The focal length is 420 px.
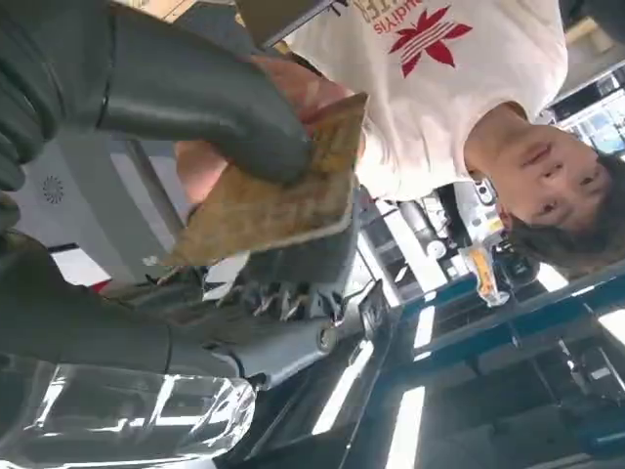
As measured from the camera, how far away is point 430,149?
0.74 meters

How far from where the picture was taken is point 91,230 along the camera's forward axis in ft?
3.93

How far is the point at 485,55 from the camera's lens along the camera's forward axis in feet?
2.31

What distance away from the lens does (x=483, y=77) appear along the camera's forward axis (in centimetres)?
70.5

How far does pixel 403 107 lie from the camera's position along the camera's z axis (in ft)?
2.41

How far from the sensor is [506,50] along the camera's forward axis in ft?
2.30
